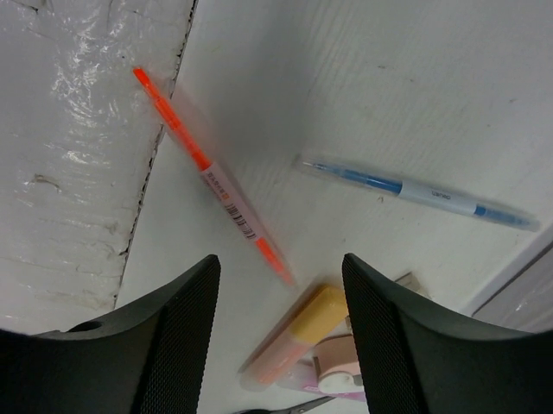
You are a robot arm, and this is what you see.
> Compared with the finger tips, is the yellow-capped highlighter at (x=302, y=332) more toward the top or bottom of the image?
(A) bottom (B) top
A
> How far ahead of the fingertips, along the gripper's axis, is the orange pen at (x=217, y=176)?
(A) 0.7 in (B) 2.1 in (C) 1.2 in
C
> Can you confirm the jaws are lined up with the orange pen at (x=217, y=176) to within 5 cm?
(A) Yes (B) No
A
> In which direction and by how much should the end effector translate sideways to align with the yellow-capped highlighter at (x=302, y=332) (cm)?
1.4 cm right.
